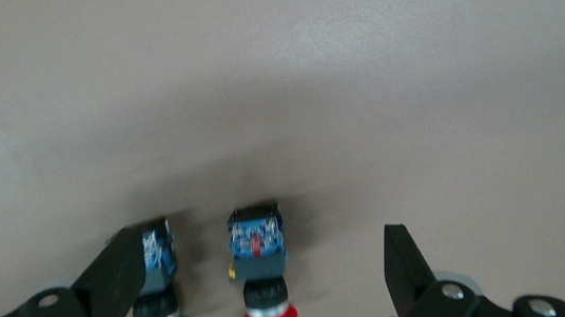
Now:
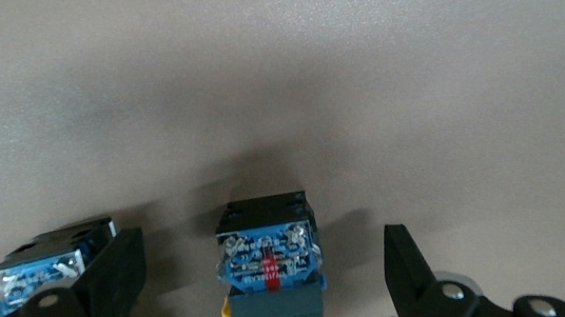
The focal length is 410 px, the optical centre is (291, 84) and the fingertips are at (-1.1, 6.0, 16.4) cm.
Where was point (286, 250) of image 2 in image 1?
[264, 234]
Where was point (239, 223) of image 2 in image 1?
[239, 220]
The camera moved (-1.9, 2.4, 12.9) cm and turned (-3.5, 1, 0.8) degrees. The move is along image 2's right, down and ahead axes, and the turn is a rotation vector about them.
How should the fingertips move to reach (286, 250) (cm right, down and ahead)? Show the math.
In image 1: (264, 234)
Lens distortion: small
Corrected for the turn = (264, 234) rotated by (3.5, -1, -0.8) degrees = (259, 207)
Shift in y = 207 − 250 = -43 px
Pixels from centre = 207 − 84 = 123 px
Depth = (focal length × move down − pixels from centre × move ahead) / shift = (410 × 2.4 − 123 × 12.9) / (-43) = (984 − 1586.7) / (-43) = -602.7 / (-43) = 14.0 cm
Right of the camera = (x − centre x) × depth / focal length = (286 − 291) × 14.0 / 410 = -0.2 cm
Down from the camera = (y − centre y) × depth / focal length = (250 − 84) × 14.0 / 410 = 5.7 cm
From the fingertips = (right, down, depth) − fingertips = (-0.2, 5.7, 14.0) − (-1.1, 6.0, 16.4) = (0.9, -0.3, -2.4) cm
Is that point where the fingertips would close? yes
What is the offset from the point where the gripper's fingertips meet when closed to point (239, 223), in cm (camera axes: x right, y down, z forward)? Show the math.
In image 1: (239, 220)
Lens distortion: small
Corrected for the turn = (239, 220) rotated by (3.5, -1, -0.8) degrees = (234, 194)
Shift in y = 194 − 223 = -29 px
Pixels from centre = 194 − 84 = 110 px
Depth = (focal length × move down − pixels from centre × move ahead) / shift = (410 × 2.4 − 110 × 12.9) / (-29) = (984 − 1419) / (-29) = -435 / (-29) = 15.0 cm
Right of the camera = (x − centre x) × depth / focal length = (239 − 291) × 15.0 / 410 = -1.9 cm
Down from the camera = (y − centre y) × depth / focal length = (223 − 84) × 15.0 / 410 = 5.1 cm
From the fingertips = (right, down, depth) − fingertips = (-1.9, 5.1, 15.0) − (-1.1, 6.0, 16.4) = (-0.8, -0.9, -1.4) cm
Is that point where the fingertips would close? maybe
